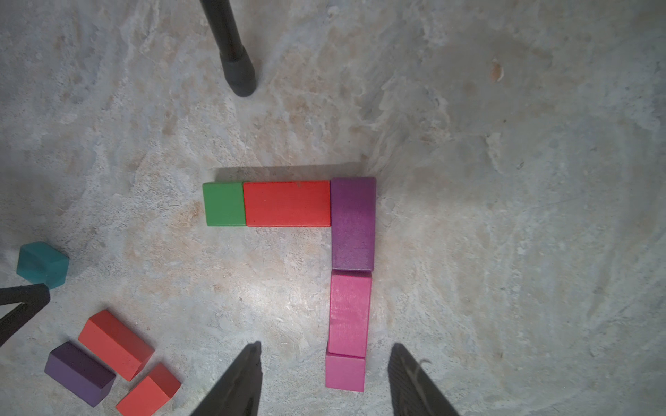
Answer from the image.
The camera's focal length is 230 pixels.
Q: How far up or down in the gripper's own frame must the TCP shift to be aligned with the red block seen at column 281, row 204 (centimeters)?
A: 2.3 cm up.
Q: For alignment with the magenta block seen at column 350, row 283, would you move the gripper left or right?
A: Right.
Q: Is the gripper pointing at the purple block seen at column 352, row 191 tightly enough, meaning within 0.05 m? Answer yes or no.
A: Yes.
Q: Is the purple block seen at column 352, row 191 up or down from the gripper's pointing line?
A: Up.
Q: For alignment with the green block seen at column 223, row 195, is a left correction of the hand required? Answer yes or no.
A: Yes.
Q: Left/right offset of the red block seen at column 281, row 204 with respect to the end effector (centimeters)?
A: 3.1 cm to the left.
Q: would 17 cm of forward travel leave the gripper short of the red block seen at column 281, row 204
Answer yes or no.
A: No.
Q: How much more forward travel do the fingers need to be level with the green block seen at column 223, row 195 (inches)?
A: 3.6 in.
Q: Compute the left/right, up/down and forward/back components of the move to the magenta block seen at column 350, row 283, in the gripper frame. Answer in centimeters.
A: 1.7 cm to the right, 2.6 cm down, 6.7 cm forward.
